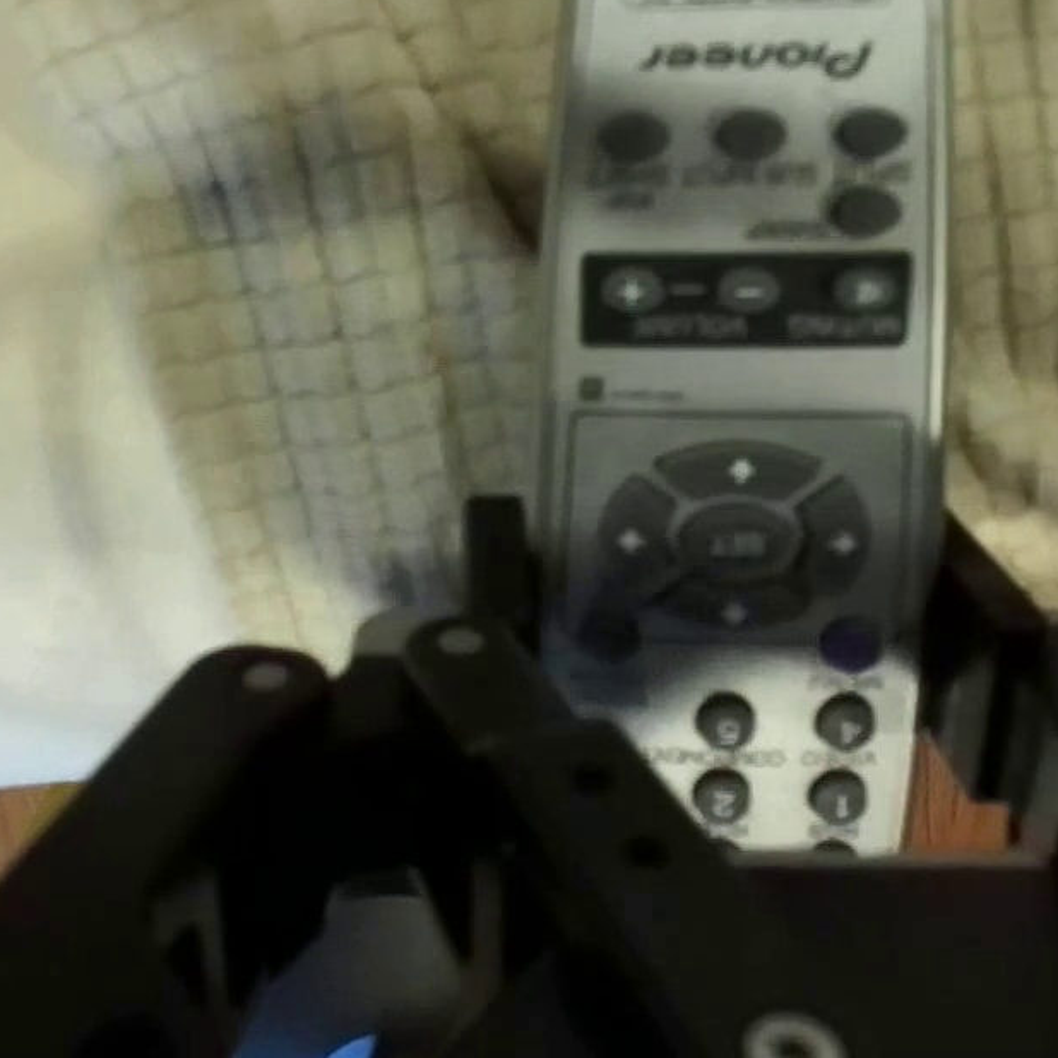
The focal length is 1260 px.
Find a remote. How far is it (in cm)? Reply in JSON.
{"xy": [750, 374], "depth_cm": 14.4}
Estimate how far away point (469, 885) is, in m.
0.107
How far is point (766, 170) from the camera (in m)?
0.140
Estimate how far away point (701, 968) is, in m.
0.075
